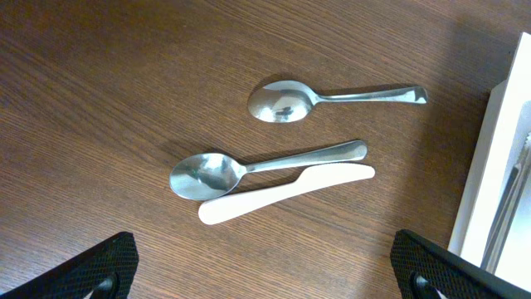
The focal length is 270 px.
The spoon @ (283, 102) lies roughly 7.5 inches from the fingertips.
